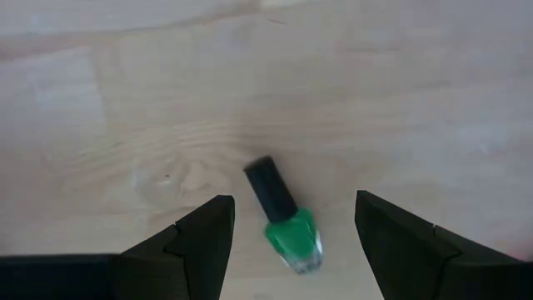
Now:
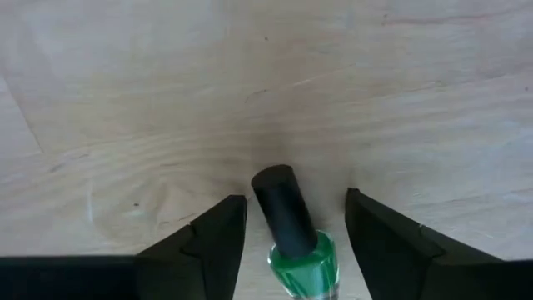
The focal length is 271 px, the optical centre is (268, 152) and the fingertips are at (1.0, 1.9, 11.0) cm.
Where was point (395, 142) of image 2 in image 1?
[360, 135]
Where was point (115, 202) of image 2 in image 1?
[152, 174]
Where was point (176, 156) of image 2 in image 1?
[199, 140]
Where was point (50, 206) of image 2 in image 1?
[108, 174]
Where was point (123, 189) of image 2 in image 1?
[159, 163]
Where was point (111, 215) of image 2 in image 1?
[148, 183]
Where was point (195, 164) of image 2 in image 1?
[211, 147]
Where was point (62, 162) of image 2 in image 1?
[121, 140]
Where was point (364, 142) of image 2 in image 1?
[336, 135]
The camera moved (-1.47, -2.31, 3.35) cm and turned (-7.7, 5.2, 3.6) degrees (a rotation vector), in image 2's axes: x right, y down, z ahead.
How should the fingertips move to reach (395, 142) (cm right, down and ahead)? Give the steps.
Match in image 1: (360, 135)
Lens distortion: small
Without the rotation = (360, 135) rotated by (7.7, -5.2, -3.6) degrees = (332, 94)
Parallax in x = 332 − 395 = -63 px
Pixels from centre = 332 − 268 = 64 px
Depth = (focal length × move right − pixels from centre × move ahead) / parallax = (271 × (-1.47) − 64 × 3.35) / (-63) = (-398.37 − 214.4) / (-63) = -612.77 / (-63) = 9.7 cm
Right of the camera = (x − centre x) × depth / focal length = (395 − 268) × 9.7 / 271 = 4.5 cm
Down from the camera = (y − centre y) × depth / focal length = (142 − 152) × 9.7 / 271 = -0.4 cm
Offset = (right, down, depth) − fingertips = (4.5, -0.4, 9.7) − (1.0, 1.9, 11.0) = (3.5, -2.3, -1.3) cm
Between the fingers? no
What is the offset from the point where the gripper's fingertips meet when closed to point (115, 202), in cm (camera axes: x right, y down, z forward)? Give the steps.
Match in image 1: (152, 174)
Lens distortion: small
Without the rotation = (152, 174) rotated by (7.7, -5.2, -3.6) degrees = (123, 146)
Parallax in y = 146 − 202 = -56 px
Pixels from centre = 146 − 152 = -6 px
Depth = (focal length × move down − pixels from centre × move ahead) / parallax = (271 × (-2.31) − (-6) × 3.35) / (-56) = (-626.01 − (-20.1)) / (-56) = -605.91 / (-56) = 10.8 cm
Right of the camera = (x − centre x) × depth / focal length = (115 − 268) × 10.8 / 271 = -6.1 cm
Down from the camera = (y − centre y) × depth / focal length = (202 − 152) × 10.8 / 271 = 2.0 cm
Offset = (right, down, depth) − fingertips = (-6.1, 2.0, 10.8) − (1.0, 1.9, 11.0) = (-7.1, 0.1, -0.2) cm
Between the fingers? no
